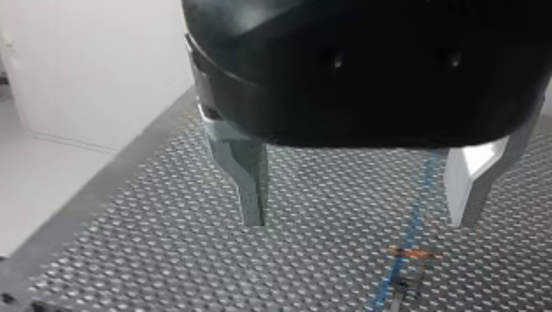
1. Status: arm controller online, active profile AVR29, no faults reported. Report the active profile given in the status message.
AVR29
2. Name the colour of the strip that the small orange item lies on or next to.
Blue
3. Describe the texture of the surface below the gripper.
It is a grey surface covered in a regular pattern of small repeated marks.
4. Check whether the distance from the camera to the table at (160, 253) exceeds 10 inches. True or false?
True.
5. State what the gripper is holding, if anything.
The gripper is holding nothing; its fingers are open and empty.
